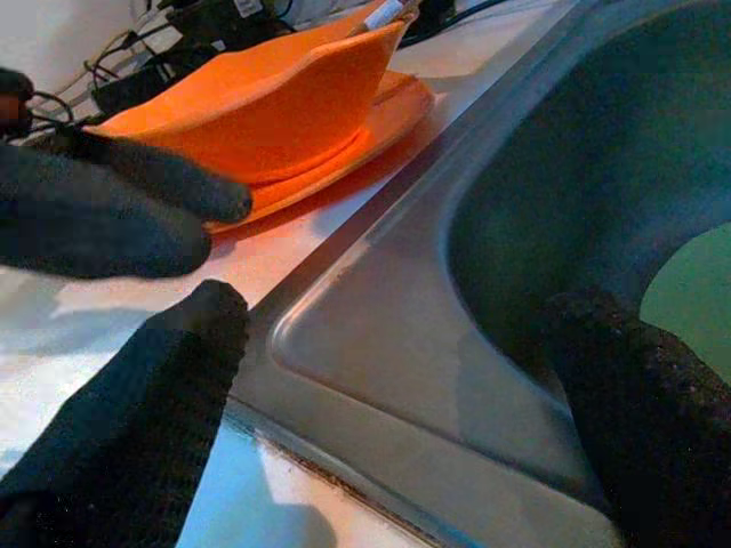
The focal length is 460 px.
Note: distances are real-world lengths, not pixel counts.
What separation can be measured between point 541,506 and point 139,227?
120 mm

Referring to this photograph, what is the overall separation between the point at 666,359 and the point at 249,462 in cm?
10.1

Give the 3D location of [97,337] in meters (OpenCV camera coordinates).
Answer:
(-0.125, 0.032, 0.213)

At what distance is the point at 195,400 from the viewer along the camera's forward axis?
0.073 m

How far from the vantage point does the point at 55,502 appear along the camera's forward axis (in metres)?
0.052

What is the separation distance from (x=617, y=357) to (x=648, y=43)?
1.075 ft

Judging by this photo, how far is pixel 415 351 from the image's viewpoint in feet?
0.439

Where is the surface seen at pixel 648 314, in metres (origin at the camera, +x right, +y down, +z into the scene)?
(0.193, 0.031, 0.310)

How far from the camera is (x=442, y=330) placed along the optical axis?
0.455 ft

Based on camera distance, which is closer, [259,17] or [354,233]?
[354,233]

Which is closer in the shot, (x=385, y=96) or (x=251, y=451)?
(x=251, y=451)

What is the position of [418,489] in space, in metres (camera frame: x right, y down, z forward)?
(0.012, 0.047, 0.098)

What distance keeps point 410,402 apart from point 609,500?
0.050 metres

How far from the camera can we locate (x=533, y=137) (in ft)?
0.890

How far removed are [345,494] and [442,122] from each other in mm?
227

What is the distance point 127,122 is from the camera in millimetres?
293

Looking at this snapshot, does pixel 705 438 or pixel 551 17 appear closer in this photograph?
pixel 705 438

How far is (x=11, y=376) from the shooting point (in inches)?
8.31

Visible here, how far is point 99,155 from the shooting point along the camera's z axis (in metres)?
0.182

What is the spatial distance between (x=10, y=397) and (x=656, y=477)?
237 mm

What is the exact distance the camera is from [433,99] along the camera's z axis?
0.289m

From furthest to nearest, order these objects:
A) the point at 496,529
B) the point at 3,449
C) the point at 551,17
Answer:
1. the point at 551,17
2. the point at 3,449
3. the point at 496,529

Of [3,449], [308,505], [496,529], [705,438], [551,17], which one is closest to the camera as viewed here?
[705,438]
